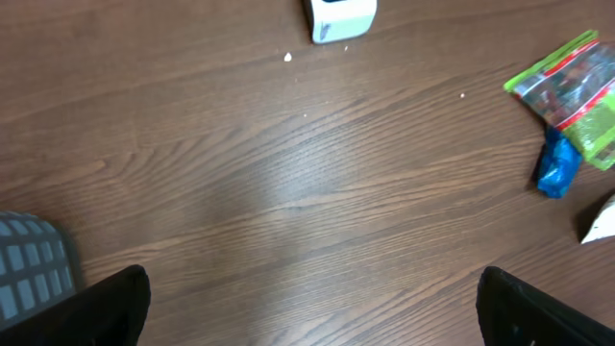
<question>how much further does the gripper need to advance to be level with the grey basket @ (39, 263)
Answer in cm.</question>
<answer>16.6</answer>
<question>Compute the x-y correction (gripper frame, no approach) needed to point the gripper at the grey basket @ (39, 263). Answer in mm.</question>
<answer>left: 269, then down: 145</answer>
